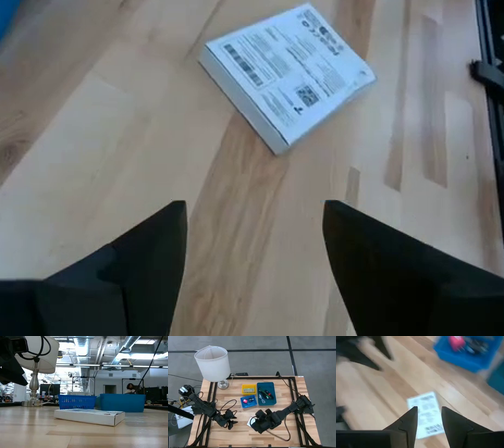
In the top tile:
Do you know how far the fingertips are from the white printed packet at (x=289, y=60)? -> 16.3cm away.
